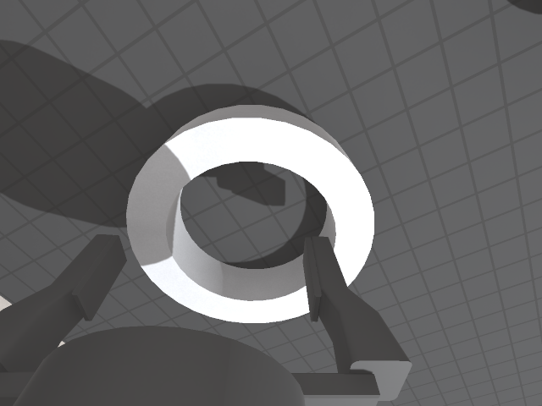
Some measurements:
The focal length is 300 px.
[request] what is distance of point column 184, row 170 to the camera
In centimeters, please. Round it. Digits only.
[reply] 12
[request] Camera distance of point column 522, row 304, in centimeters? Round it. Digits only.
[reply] 19
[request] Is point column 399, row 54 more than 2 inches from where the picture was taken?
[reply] yes
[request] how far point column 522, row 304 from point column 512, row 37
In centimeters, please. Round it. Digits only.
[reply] 16
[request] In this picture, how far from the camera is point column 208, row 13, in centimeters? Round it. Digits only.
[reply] 11
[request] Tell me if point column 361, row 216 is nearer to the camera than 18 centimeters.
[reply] yes
